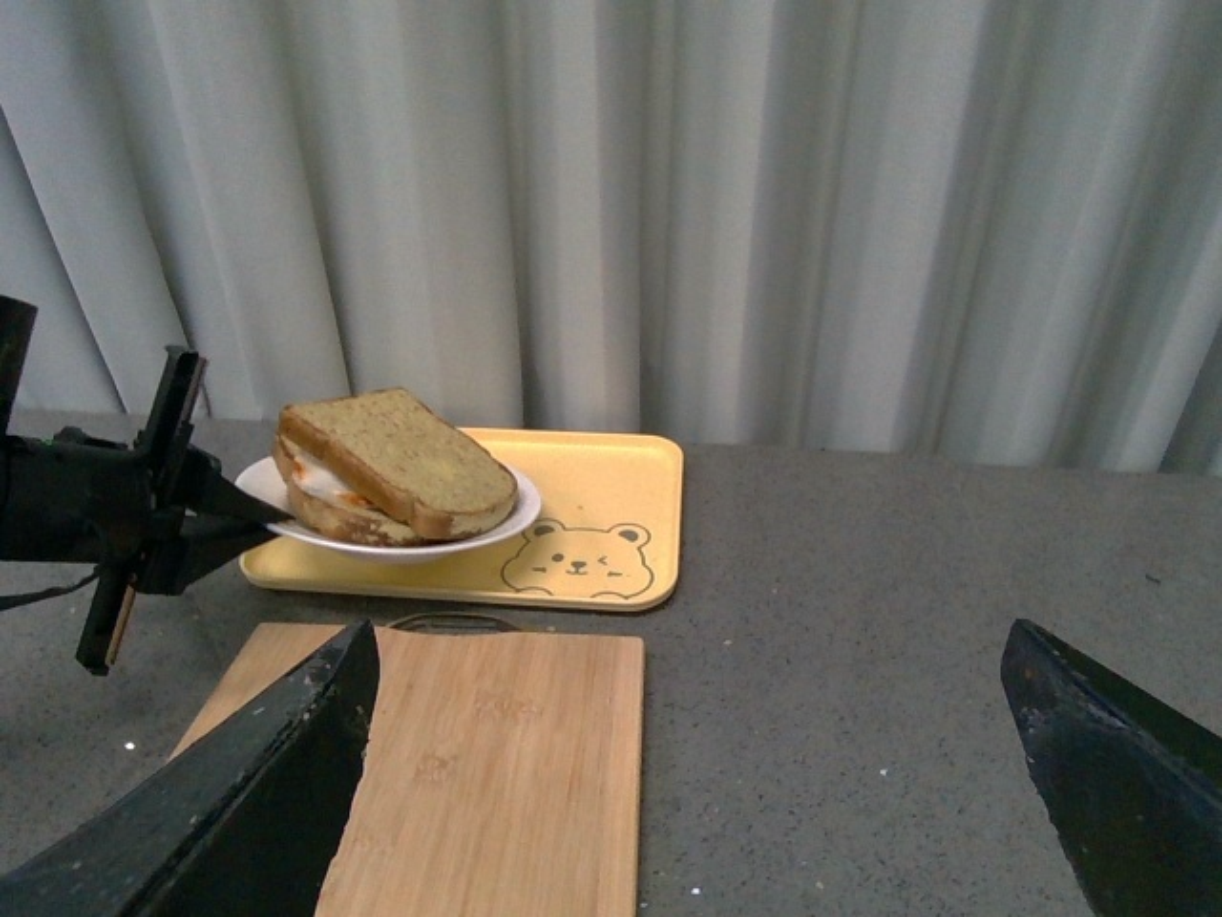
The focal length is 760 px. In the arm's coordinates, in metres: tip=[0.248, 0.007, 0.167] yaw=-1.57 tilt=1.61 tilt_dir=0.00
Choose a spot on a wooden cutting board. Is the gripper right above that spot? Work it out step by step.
Wooden cutting board: pixel (499, 793)
Where the gripper would land: below the image
Error right in the image ≈ -0.070 m
Error up in the image ≈ 0.173 m
Image right, in the arm's axes = (cos(yaw), sin(yaw)) = (cos(-1.57), sin(-1.57)) = (0.001, -1.000)
Image up, in the arm's axes = (-sin(yaw), cos(yaw)) = (1.000, 0.001)
Move = error right · image right + error up · image up = -0.070 · (0.001, -1.000) + 0.173 · (1.000, 0.001) = (0.173, 0.070) m
Goal = tip + move = (0.248, 0.007) + (0.173, 0.070) = (0.421, 0.077) m
Distance to move = √(0.173² + 0.070²) = 0.187 m
Lined up (within 0.02 m)? 0.187 ≥ 0.02, so no
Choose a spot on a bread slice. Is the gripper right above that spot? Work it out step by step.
Bread slice: pixel (384, 444)
Where the gripper would land: below the image
Error right in the image ≈ -0.160 m
Error up in the image ≈ 0.362 m
Image right, in the arm's axes = (cos(yaw), sin(yaw)) = (cos(-1.57), sin(-1.57)) = (0.001, -1.000)
Image up, in the arm's axes = (-sin(yaw), cos(yaw)) = (1.000, 0.001)
Move = error right · image right + error up · image up = -0.160 · (0.001, -1.000) + 0.362 · (1.000, 0.001) = (0.362, 0.160) m
Goal = tip + move = (0.248, 0.007) + (0.362, 0.160) = (0.610, 0.167) m
Distance to move = √(0.362² + 0.160²) = 0.396 m
Lined up (within 0.02 m)? 0.396 ≥ 0.02, so no
